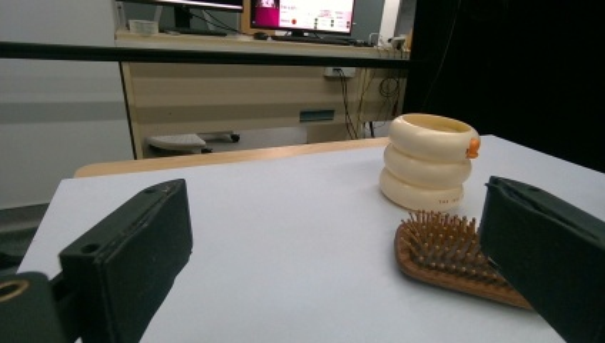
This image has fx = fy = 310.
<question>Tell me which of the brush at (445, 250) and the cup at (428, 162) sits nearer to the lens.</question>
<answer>The brush.</answer>
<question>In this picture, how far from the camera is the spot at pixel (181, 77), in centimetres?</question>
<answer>Somewhere near 133.6 centimetres.</answer>
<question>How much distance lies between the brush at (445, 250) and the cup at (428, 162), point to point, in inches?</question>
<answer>4.3 inches or so.</answer>
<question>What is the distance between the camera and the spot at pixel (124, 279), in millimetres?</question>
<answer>60 millimetres or so.</answer>
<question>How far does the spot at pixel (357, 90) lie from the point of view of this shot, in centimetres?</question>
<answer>Approximately 174.7 centimetres.</answer>
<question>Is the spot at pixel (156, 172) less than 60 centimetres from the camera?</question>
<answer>Yes.</answer>
